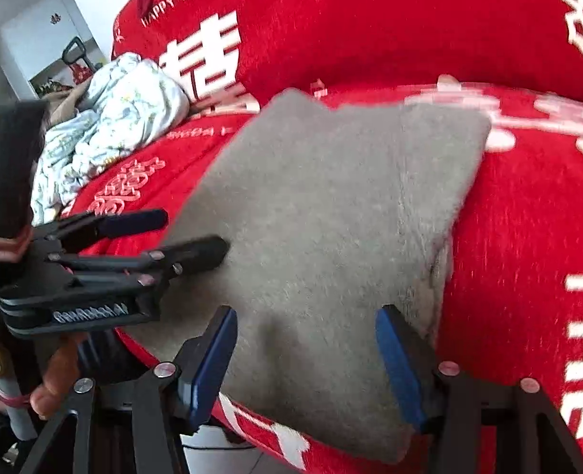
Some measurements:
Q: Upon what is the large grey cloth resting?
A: The grey cloth is resting on a red surface with a white pattern.
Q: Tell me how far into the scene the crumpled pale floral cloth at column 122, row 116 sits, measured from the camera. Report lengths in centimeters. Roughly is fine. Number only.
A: 66
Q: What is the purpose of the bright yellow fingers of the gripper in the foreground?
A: The fingers are black, not yellow.
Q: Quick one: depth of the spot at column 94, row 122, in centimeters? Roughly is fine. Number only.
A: 70
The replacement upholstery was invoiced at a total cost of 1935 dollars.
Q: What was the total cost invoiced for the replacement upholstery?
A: 1935 dollars
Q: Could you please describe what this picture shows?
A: A black gripper is positioned in front of a grey cloth draped over a red and white patterned surface, with a crumpled pale cloth in the background.
